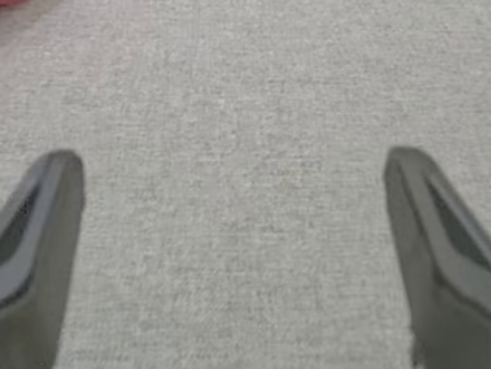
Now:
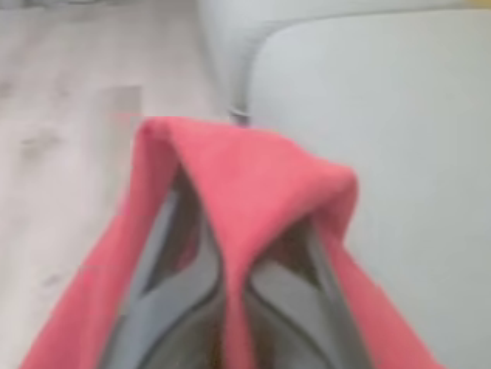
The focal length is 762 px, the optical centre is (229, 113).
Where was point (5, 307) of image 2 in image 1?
out of view
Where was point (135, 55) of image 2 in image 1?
out of view
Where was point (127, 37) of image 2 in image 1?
out of view
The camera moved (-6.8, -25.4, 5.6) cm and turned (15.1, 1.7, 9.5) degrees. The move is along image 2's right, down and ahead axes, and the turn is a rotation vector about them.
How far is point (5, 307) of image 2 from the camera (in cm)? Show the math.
In image 1: out of view, so can't triangulate
Depth by eye ≈ 129.1 cm
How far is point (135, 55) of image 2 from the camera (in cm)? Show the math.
In image 1: out of view, so can't triangulate
Depth by eye ≈ 272.4 cm
